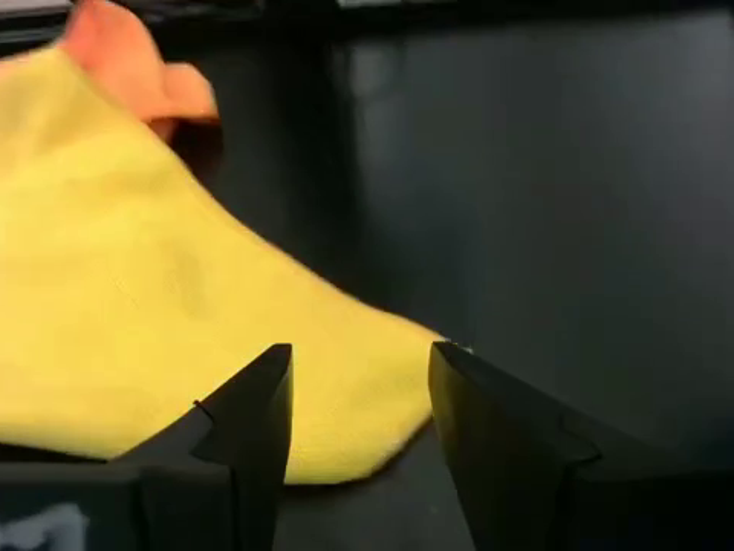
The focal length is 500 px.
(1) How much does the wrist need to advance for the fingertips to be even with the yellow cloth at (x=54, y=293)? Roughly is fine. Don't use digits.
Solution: nine centimetres
